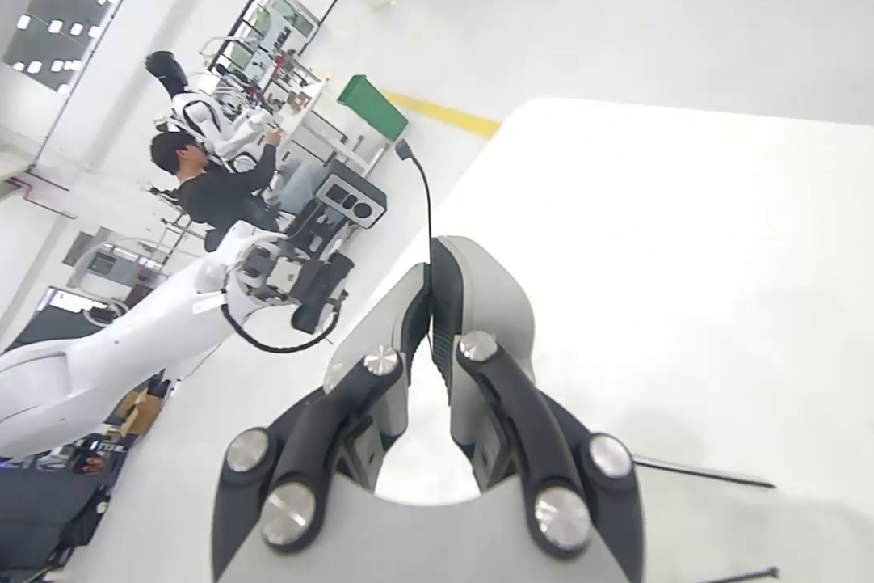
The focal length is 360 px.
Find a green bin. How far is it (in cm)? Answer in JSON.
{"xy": [359, 95], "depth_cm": 247.8}
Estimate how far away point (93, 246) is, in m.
5.16
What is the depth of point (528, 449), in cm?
6.5
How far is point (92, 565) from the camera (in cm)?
283.9
